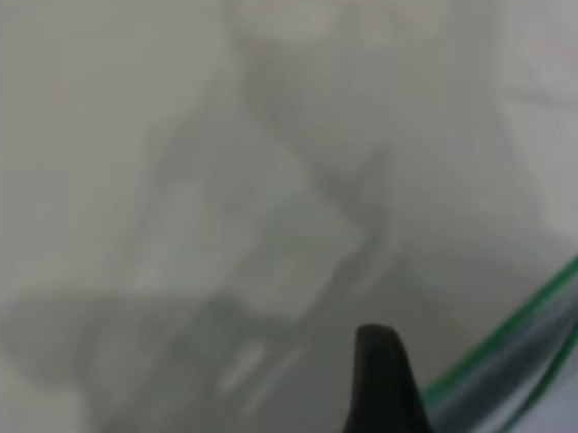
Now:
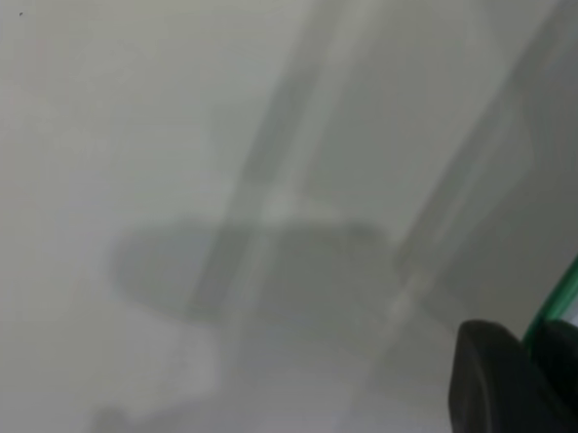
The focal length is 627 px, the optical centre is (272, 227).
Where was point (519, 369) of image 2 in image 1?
on the gripper
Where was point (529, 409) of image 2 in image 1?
on the gripper
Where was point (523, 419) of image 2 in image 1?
on the gripper
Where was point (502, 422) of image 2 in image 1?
on the gripper
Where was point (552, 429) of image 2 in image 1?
on the gripper
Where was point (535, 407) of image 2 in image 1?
on the gripper
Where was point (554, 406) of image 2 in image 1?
on the gripper
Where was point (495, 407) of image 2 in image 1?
on the gripper
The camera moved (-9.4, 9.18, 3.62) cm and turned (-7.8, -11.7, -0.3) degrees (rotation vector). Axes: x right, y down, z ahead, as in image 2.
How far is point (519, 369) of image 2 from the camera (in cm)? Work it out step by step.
Match in image 1: it moves with the camera, so can't triangulate
Depth ≈ 10.6 cm
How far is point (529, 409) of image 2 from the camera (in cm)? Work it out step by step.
Match in image 1: it moves with the camera, so can't triangulate
Depth ≈ 9.4 cm
